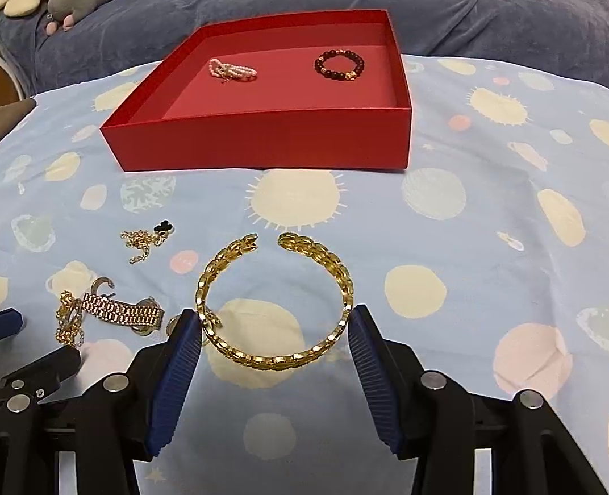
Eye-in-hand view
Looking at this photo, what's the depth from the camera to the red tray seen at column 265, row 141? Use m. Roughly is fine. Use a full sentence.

The red tray seen at column 265, row 141 appears at a camera distance of 0.23 m.

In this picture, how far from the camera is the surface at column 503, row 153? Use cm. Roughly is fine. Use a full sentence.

The z-distance from the camera to the surface at column 503, row 153 is 24 cm.

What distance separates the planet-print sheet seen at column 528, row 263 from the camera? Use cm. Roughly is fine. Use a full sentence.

The planet-print sheet seen at column 528, row 263 appears at a camera distance of 18 cm.

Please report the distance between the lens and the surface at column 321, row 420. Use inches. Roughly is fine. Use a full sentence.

The surface at column 321, row 420 lies at roughly 6 in from the camera.

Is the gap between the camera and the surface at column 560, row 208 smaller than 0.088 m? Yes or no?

No.

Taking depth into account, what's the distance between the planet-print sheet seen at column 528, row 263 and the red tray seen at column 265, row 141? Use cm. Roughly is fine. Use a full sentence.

A string stretched from the planet-print sheet seen at column 528, row 263 to the red tray seen at column 265, row 141 would measure 19 cm.

